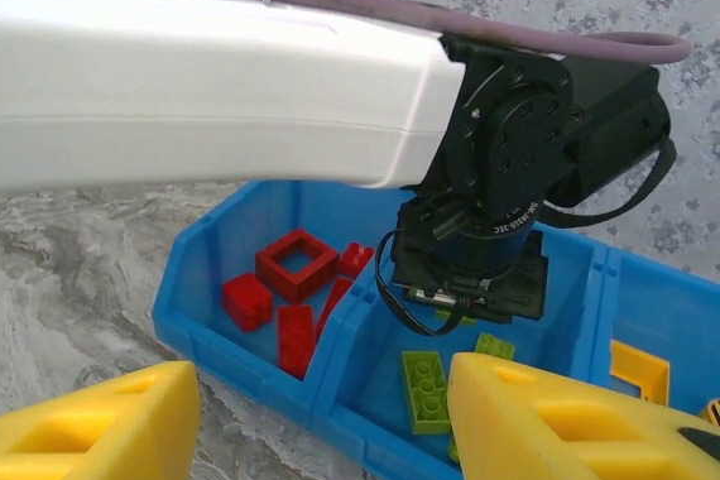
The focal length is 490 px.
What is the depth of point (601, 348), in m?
0.328
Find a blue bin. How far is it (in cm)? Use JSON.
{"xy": [348, 212], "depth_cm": 53.1}
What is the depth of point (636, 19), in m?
0.491
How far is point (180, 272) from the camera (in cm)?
39.2
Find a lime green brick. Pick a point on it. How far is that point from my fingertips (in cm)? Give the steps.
Where the fingertips would meet: at (323, 380), depth ≈ 9.3 cm
Lime green brick: at (423, 375), depth ≈ 40.0 cm
Forward = object depth - fingertip depth = 40.0 - 9.3 = 30.7 cm
Right of the fingertips ≈ 8.5 cm
Down from the fingertips ≈ 11.3 cm
Straight-line distance = sqrt(forward^2 + right^2 + down^2) = sqrt(30.7^2 + 8.5^2 + 11.3^2) = 33.8 cm
